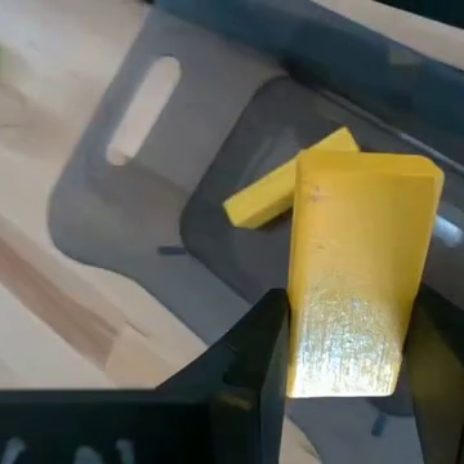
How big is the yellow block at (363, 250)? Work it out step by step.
True span ≈ 5.7 cm
Endpoints: (353, 394), (371, 154)
Span in pixels = √((371 - 353)² + (394 - 154)²) = 241 px
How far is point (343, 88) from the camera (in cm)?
21.8
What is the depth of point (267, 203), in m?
0.207
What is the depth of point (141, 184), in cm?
27.0
